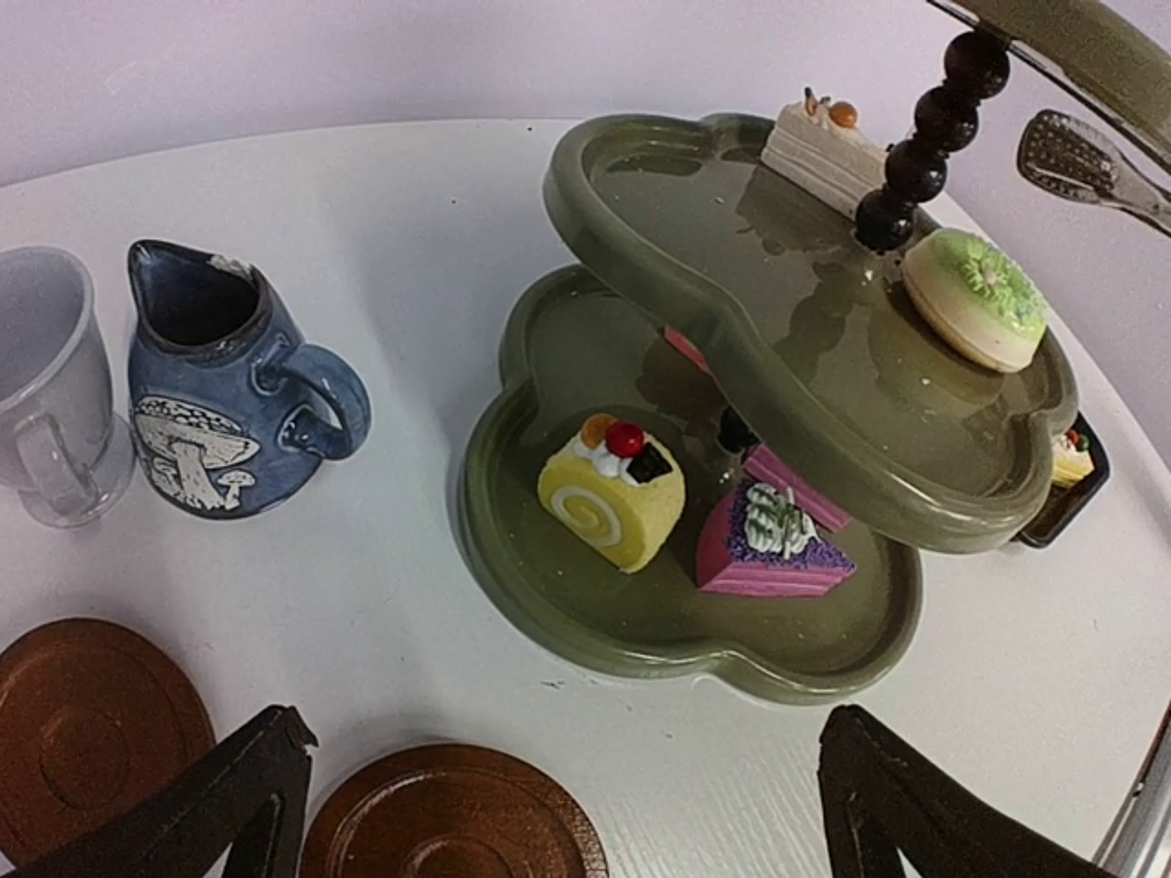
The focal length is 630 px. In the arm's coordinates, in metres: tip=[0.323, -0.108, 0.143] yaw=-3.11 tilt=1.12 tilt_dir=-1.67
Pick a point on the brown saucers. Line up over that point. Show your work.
Brown saucers: pixel (449, 816)
Where the gripper would land: (471, 798)
Offset right in the picture ≈ -0.008 m
Offset up in the picture ≈ -0.008 m
Picture right, in the arm's axes = (cos(yaw), sin(yaw)) = (cos(-3.11), sin(-3.11)) = (-1.000, -0.032)
Picture up, in the arm's axes = (-sin(yaw), cos(yaw)) = (0.032, -1.000)
Move = offset right × picture right + offset up × picture up = -0.008 × (-1.000, -0.032) + (-0.008) × (0.032, -1.000) = (0.008, 0.008) m
New position = tip + move = (0.323, -0.108) + (0.008, 0.008) = (0.331, -0.100) m
Distance to move = √(0.008² + 0.008²) = 0.011 m
Lined up to begin with (within 0.02 m)? 0.011 < 0.02, so yes
